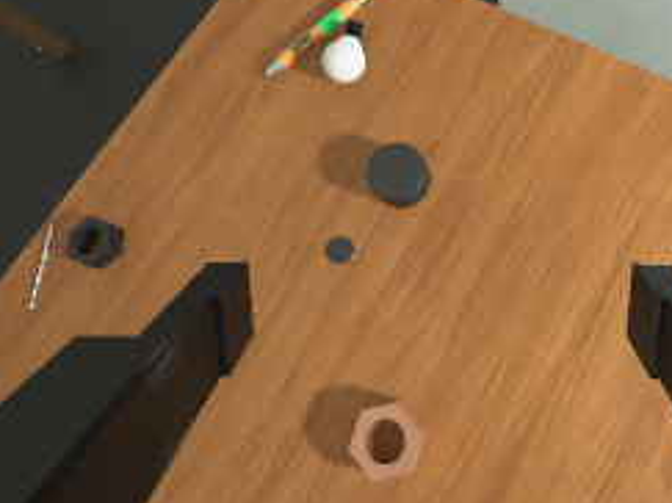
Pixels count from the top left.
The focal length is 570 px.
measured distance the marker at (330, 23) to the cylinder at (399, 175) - 148 millimeters.
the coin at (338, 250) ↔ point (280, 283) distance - 47 millimeters.
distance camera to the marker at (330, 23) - 435 millimeters.
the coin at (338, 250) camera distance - 407 millimeters.
